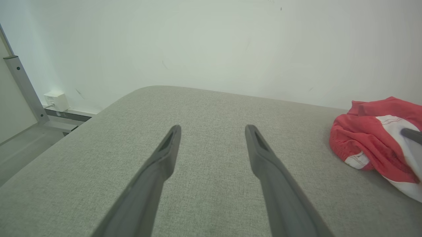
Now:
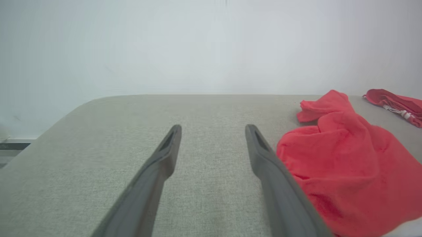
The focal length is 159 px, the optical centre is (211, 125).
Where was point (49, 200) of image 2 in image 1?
[115, 161]
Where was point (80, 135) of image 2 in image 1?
[139, 114]
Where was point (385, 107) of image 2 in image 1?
out of view
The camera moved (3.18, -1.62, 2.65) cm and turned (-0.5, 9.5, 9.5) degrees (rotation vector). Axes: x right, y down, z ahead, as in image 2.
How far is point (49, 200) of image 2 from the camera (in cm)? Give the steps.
In image 1: (115, 161)
Lens distortion: too large to triangulate
Estimated depth ≈ 18.5 cm
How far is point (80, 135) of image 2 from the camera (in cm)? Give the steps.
In image 1: (139, 114)
Lens distortion: too large to triangulate
Estimated depth ≈ 29.2 cm
